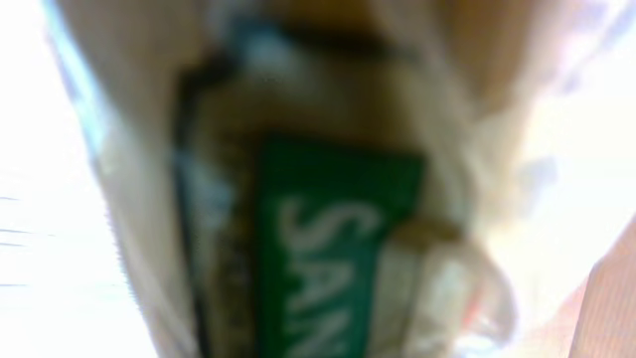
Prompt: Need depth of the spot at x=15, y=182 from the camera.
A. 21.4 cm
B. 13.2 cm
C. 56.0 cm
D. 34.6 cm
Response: A

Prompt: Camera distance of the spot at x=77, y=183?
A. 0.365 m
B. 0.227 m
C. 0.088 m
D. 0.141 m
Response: B

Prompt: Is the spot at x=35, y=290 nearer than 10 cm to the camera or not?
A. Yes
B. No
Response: B

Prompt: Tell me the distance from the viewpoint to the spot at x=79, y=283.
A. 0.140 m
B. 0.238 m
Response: B

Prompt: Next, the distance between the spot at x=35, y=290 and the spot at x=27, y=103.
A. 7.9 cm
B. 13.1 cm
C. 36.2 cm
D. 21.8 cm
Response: B

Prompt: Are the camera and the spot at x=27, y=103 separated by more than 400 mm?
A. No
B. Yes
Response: A

